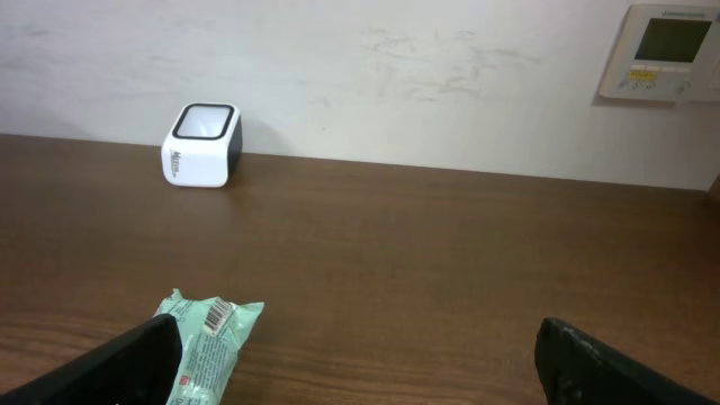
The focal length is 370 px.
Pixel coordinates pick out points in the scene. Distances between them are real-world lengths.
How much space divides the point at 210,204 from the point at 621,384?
1.591 feet

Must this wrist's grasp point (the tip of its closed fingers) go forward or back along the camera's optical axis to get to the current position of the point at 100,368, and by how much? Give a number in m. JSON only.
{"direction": "back", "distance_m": 0.028}

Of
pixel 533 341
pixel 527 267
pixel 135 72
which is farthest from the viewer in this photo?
pixel 135 72

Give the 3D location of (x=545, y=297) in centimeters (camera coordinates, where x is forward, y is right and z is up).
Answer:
(36.6, 19.0, -9.7)

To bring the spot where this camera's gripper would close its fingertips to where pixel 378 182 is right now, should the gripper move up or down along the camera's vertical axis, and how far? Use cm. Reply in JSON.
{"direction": "up", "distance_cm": 6.3}

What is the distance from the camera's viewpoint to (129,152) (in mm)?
616

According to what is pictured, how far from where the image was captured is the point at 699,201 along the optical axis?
1.932 ft

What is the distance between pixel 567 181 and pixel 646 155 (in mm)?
128

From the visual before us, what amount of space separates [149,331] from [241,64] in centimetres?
56.5

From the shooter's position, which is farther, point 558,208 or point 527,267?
point 558,208

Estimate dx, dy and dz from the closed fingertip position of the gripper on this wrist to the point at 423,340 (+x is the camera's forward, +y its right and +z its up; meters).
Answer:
(0.216, 0.057, -0.084)

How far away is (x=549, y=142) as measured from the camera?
1.971 ft

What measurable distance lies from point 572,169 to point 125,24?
759 millimetres

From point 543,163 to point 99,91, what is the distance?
0.764 meters

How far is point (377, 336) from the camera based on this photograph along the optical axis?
1.016 feet

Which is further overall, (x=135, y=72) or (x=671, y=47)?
(x=135, y=72)

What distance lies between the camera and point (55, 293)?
1.081ft

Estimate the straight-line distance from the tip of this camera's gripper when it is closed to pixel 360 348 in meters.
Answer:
0.222

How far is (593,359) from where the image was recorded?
0.072 m

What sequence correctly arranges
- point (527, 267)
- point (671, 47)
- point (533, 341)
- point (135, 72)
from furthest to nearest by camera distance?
point (135, 72) → point (671, 47) → point (527, 267) → point (533, 341)

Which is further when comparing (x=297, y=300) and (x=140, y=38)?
(x=140, y=38)

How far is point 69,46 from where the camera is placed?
578 mm

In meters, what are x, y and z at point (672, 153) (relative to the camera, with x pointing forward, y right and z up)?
(0.596, 0.520, 0.078)

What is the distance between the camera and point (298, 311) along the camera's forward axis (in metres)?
0.330

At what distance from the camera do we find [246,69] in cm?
57.6

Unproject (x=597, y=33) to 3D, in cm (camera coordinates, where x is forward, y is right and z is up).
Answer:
(51.5, 34.4, 23.9)

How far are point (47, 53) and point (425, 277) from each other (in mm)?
686
